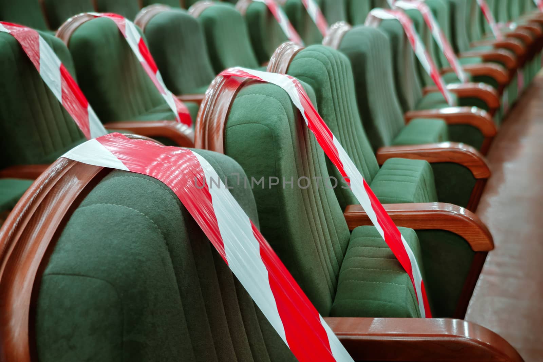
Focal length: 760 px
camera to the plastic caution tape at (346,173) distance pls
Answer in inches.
67.0 inches
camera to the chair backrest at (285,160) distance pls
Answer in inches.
59.6 inches
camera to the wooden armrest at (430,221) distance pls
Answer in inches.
76.0 inches
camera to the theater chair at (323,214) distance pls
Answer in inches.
68.1 inches
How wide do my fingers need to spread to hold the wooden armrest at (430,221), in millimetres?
69 millimetres
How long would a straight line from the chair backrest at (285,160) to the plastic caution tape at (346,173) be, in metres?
0.236 metres
